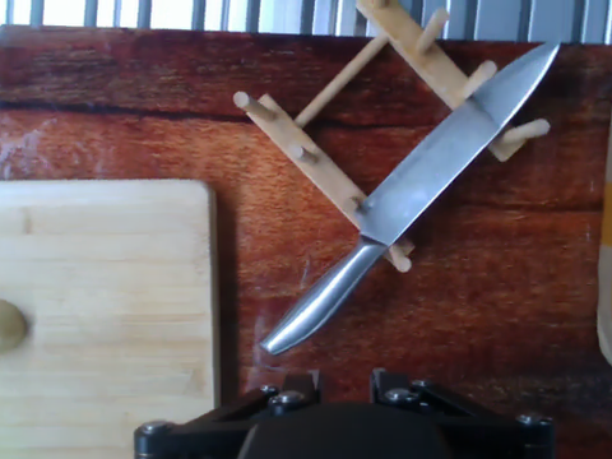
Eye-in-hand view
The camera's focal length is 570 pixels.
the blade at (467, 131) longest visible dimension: 18.3cm.
